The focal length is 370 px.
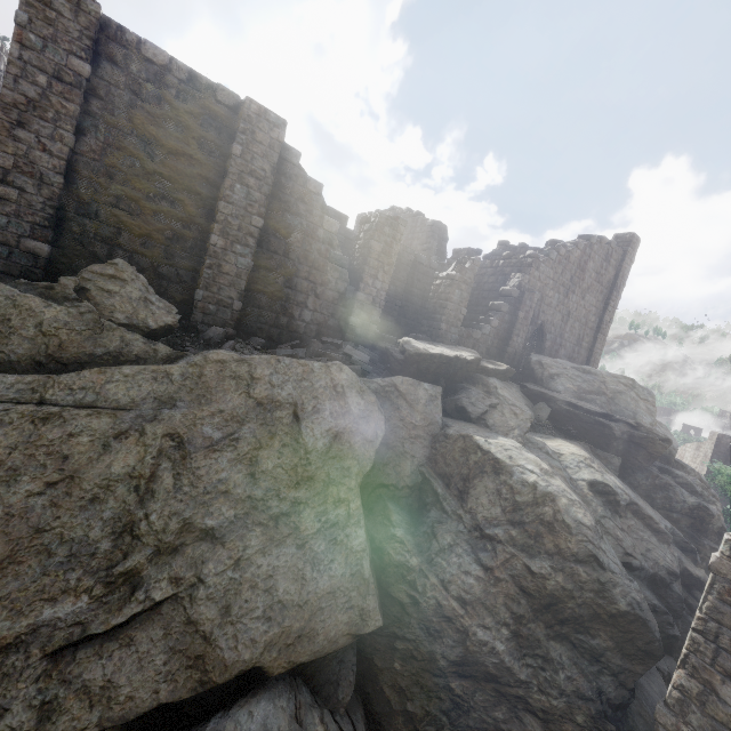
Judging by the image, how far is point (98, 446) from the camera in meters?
6.57

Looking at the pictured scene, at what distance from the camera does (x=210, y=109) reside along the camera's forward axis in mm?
10258

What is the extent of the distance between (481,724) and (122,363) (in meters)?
10.6

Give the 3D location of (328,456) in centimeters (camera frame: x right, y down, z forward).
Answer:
(-83, 204, 820)

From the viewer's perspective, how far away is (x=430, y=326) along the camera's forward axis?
1703cm

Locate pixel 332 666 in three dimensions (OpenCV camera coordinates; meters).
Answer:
(-0.69, 6.38, 7.75)

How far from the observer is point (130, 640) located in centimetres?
588

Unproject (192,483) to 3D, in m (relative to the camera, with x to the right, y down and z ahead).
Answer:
(-3.23, 2.21, 6.83)

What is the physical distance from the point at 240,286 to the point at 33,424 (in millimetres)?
6507

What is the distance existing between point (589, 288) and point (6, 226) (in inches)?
1079

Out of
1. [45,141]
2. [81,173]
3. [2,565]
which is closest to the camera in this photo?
[2,565]

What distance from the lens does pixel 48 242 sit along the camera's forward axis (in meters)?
8.88

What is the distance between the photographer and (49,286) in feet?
25.3

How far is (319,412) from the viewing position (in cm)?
839

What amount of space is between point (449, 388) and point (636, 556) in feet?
23.5

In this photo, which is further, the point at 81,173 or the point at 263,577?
the point at 81,173

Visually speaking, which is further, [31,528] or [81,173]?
[81,173]

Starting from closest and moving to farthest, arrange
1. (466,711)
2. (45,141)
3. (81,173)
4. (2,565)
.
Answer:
1. (2,565)
2. (466,711)
3. (45,141)
4. (81,173)

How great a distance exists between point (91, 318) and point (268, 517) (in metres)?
5.61

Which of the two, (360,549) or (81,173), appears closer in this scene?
(360,549)

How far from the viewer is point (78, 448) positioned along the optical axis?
6.40m

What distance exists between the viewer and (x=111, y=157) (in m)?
9.35

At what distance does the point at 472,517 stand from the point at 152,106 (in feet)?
43.5
